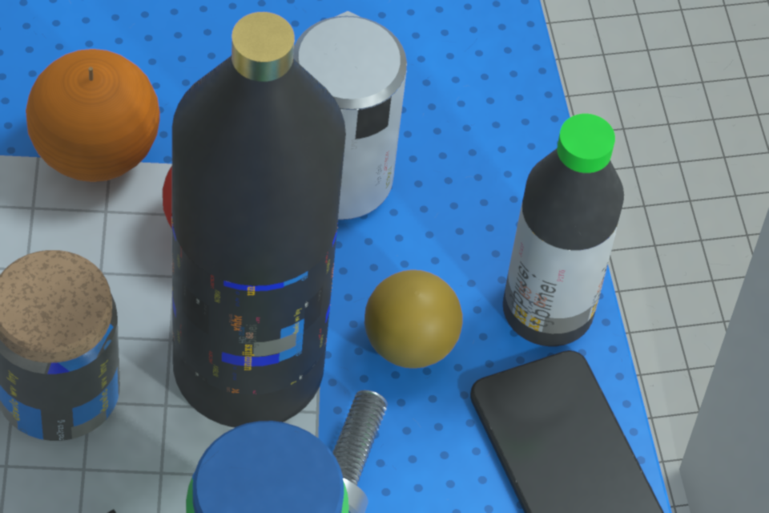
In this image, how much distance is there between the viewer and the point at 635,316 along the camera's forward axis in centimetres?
263.9

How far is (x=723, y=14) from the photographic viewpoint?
285.5cm

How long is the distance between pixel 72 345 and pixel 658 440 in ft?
4.096

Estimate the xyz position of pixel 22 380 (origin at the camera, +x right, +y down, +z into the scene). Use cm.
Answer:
(-19.7, 6.7, 142.5)

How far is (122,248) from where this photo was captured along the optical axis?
1.555 m

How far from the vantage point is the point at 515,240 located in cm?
149.3

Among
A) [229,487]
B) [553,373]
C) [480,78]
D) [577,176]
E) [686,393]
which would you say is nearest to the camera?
[229,487]

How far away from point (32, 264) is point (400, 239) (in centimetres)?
25.0

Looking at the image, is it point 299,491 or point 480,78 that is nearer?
point 299,491

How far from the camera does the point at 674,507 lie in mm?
2526

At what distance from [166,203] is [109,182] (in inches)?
2.59

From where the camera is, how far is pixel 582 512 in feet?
4.833

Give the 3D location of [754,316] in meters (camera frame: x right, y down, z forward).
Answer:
(0.316, 0.051, 2.235)

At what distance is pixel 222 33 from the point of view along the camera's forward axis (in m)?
1.647

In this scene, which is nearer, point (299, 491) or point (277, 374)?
point (299, 491)

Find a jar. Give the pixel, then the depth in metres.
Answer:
[57,345], 1.400 metres

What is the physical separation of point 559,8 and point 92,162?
1.376 m

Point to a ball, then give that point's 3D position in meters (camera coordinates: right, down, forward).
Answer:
[413, 319], at (0.017, 0.036, 1.482)

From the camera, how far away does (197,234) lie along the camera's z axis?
134.5 centimetres
